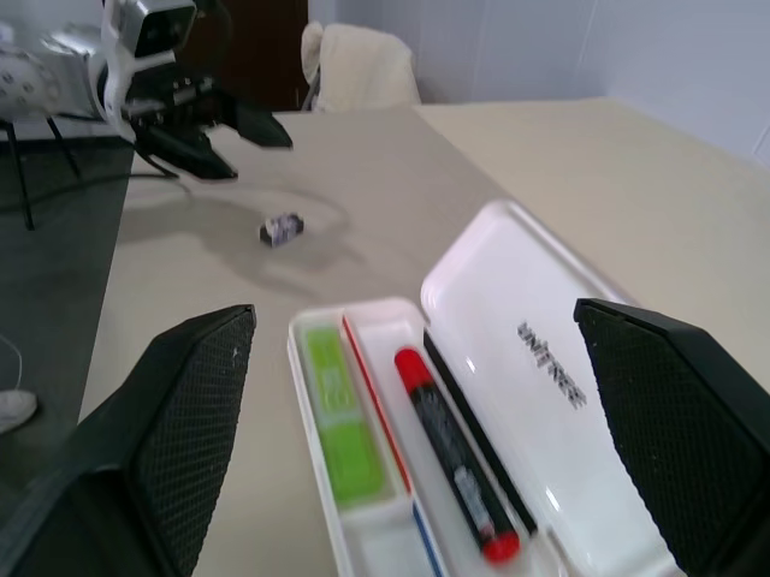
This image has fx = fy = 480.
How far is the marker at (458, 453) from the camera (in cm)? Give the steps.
Physical size ≈ 1.8 cm
Opposite edges: (439, 463), (470, 448)
Apparent size = √((470 − 439)² + (463 − 448)²) = 34 px
Depth = focal length × physical size ÷ apparent size = 480 × 1.8 ÷ 34 = 25.4 cm
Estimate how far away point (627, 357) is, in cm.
8.3
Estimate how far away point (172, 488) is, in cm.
6.2
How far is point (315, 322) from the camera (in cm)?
31.7
